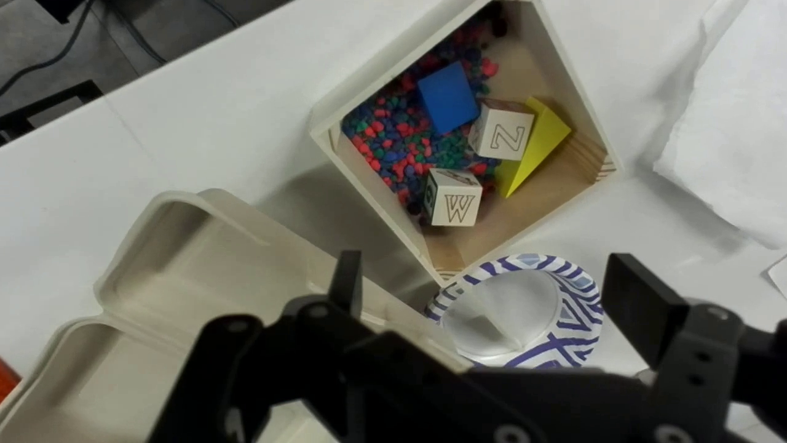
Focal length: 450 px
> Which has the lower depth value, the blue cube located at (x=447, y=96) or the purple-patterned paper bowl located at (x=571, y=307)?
The blue cube is nearer the lens.
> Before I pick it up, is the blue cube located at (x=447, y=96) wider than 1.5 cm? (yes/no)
Yes.
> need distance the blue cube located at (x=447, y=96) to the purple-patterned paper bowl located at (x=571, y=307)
Around 209 mm, point to point.
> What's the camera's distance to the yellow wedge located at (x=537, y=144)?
Roughly 285 mm from the viewpoint.
